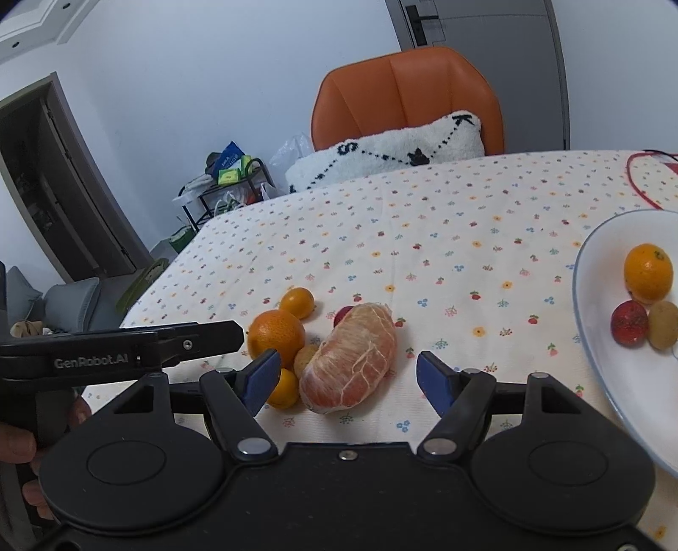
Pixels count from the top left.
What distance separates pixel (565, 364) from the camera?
14.2 centimetres.
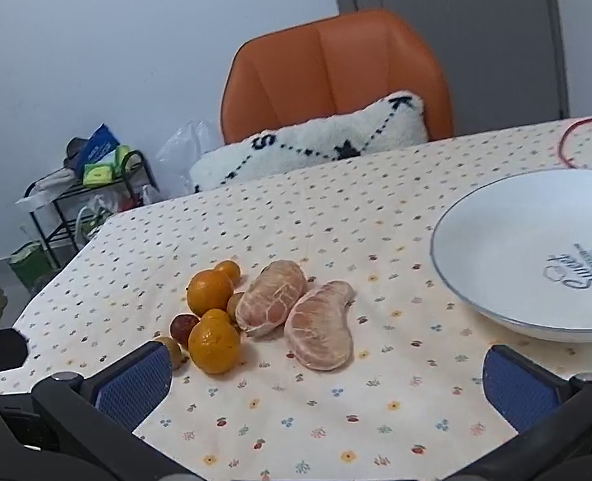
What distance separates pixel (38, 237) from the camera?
224.5 centimetres.
